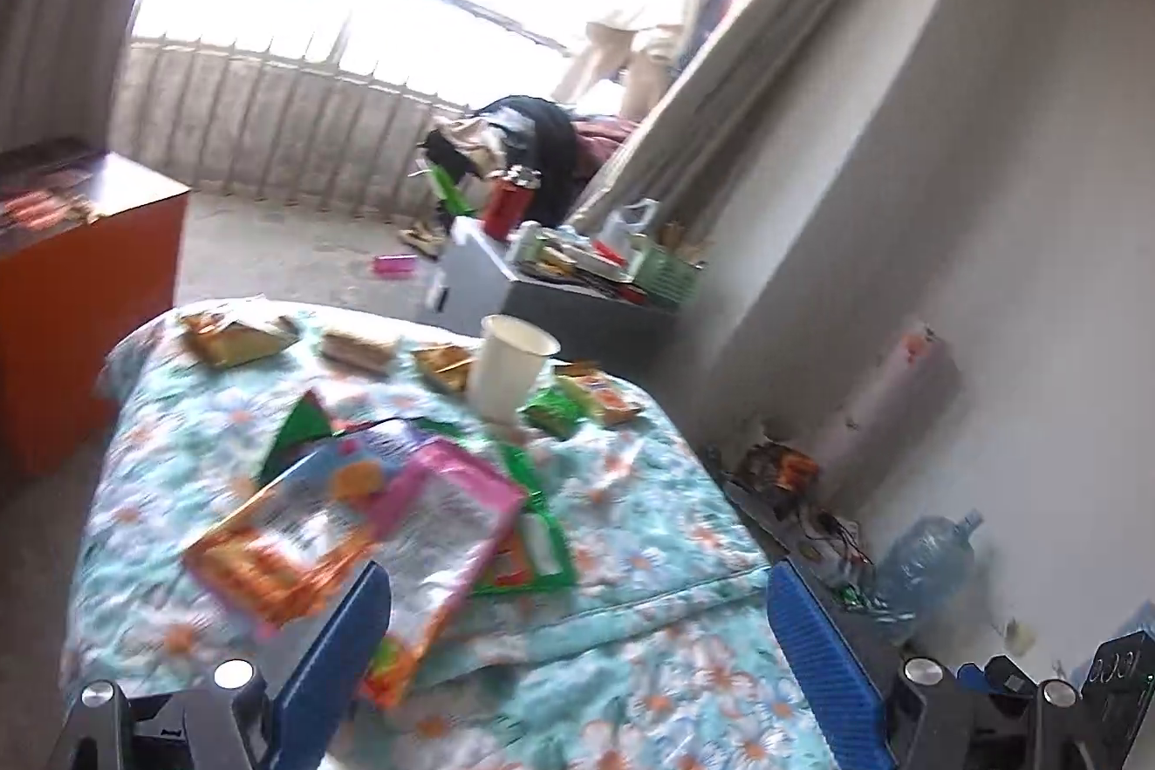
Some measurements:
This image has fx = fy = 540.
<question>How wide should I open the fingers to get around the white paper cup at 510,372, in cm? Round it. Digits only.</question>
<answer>6</answer>
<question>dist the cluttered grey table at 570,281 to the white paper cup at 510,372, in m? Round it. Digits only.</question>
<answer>0.83</answer>
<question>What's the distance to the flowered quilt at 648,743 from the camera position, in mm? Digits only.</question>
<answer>315</answer>
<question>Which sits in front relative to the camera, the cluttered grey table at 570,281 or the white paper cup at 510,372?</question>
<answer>white paper cup</answer>
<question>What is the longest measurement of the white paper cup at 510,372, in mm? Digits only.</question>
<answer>103</answer>
